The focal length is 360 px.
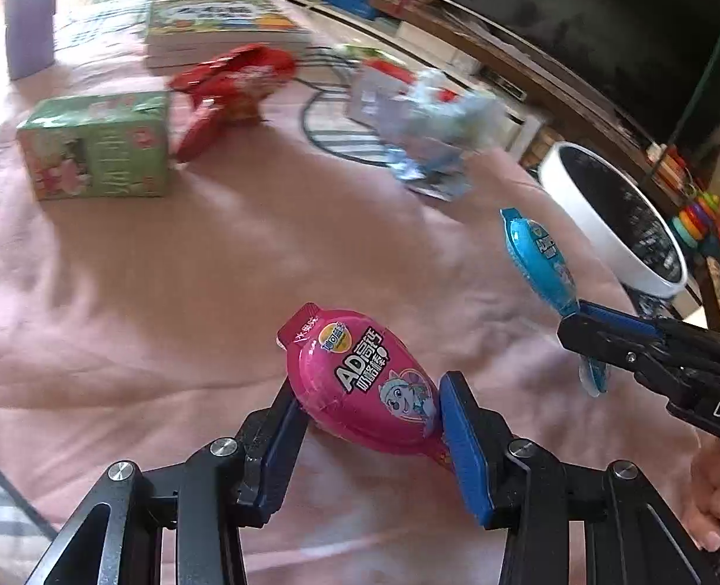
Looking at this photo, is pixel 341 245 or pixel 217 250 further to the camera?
pixel 341 245

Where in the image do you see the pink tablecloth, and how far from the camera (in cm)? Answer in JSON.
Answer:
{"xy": [125, 302], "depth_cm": 12.8}

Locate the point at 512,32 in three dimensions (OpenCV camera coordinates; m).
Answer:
(0.521, -0.903, 0.933)

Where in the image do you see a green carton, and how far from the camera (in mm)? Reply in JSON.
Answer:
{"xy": [96, 146], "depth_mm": 128}

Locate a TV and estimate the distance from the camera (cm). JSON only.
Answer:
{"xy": [596, 14], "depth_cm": 70.6}

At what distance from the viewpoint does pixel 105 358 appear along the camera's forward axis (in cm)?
11.3

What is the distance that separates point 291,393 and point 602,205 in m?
0.448

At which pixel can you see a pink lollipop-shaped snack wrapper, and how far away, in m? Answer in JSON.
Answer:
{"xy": [363, 382], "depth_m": 0.105}

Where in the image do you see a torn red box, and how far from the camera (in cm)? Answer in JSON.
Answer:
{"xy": [231, 85], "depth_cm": 15.5}

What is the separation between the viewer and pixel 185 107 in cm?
20.7

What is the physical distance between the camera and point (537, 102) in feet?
3.237

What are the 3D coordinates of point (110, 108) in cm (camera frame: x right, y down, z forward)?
(-12.1, -8.7, 12.7)

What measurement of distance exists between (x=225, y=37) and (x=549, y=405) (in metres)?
0.363

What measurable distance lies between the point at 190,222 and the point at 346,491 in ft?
0.449

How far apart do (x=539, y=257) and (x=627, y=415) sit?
0.129 meters

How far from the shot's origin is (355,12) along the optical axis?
1096 millimetres

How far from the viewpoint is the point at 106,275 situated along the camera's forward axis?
0.131m

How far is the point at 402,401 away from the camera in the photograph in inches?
4.20

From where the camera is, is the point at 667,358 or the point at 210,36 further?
the point at 210,36

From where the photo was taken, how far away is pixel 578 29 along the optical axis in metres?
0.782

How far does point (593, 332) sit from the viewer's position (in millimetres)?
135
